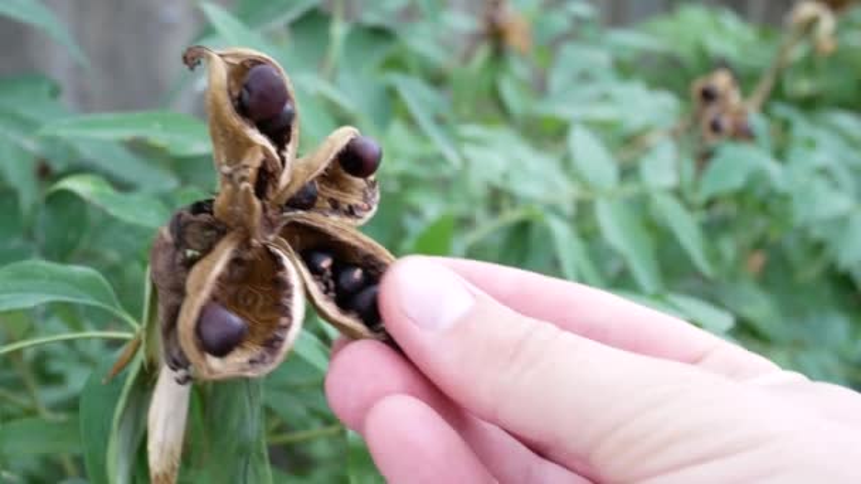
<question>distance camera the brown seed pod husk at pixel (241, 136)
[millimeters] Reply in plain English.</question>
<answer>The brown seed pod husk at pixel (241, 136) has a depth from the camera of 283 mm.</answer>
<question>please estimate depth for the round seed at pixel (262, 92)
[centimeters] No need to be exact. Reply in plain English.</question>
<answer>Seen from the camera, the round seed at pixel (262, 92) lies at a depth of 28 cm.</answer>
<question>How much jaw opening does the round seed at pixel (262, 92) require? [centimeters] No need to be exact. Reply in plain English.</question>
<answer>The width across the round seed at pixel (262, 92) works out to 1 cm.</answer>
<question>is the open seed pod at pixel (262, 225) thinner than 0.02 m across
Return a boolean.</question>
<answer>False</answer>
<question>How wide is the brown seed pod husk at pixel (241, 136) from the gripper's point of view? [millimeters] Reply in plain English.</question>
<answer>The brown seed pod husk at pixel (241, 136) has a width of 18 mm.</answer>
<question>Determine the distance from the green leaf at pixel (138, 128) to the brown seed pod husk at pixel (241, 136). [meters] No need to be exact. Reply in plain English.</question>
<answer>From the green leaf at pixel (138, 128) to the brown seed pod husk at pixel (241, 136) it is 0.09 m.</answer>
